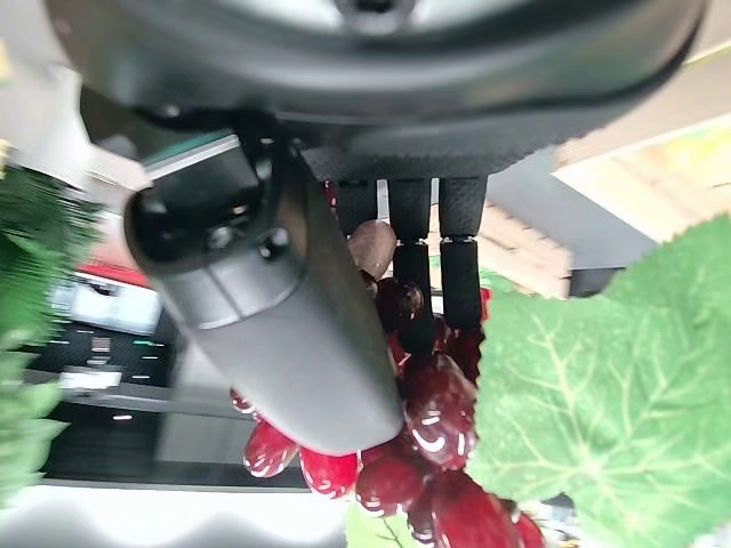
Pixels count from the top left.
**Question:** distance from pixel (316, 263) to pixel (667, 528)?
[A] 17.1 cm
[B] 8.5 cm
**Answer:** B

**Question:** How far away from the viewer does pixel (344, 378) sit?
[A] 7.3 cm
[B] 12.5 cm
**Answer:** A

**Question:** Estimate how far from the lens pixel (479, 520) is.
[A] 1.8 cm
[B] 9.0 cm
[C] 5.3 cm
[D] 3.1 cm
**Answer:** B

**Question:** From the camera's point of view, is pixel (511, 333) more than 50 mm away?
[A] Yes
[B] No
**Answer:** A

